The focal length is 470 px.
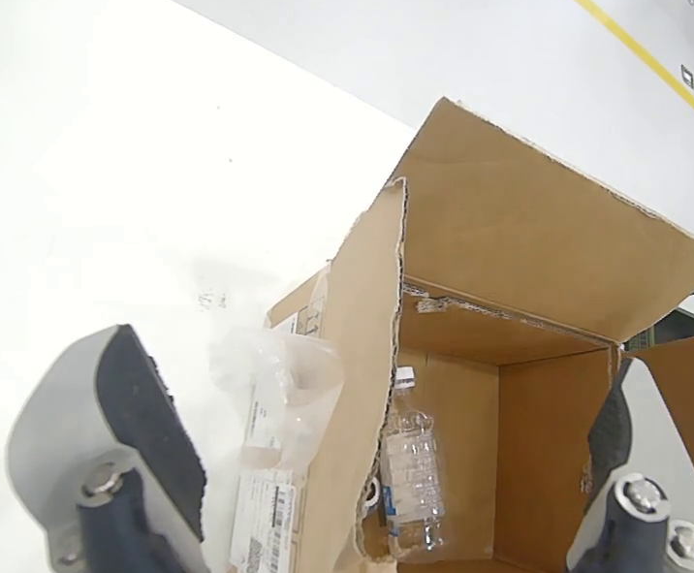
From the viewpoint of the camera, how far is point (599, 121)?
6.470ft

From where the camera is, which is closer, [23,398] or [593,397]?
[23,398]

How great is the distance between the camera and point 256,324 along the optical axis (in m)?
0.441

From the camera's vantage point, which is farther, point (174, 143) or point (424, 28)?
point (424, 28)

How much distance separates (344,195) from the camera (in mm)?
519

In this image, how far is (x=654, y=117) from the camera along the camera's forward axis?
2.225 meters

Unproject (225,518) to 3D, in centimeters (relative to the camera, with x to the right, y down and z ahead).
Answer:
(-10.5, 19.8, 38.3)

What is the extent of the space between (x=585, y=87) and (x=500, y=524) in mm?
2065

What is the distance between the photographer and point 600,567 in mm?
65

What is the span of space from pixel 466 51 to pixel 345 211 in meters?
1.431

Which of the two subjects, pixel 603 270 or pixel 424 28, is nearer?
pixel 603 270

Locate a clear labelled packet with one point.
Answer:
(267, 404)

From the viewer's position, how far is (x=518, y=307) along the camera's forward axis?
0.367m

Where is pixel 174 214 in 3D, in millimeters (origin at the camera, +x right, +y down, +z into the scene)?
(-153, -63, 433)

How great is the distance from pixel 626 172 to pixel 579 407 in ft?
6.420

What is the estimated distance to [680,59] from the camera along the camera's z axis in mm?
2532

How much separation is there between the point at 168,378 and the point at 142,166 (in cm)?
18.9

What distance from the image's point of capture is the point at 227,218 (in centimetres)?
45.4
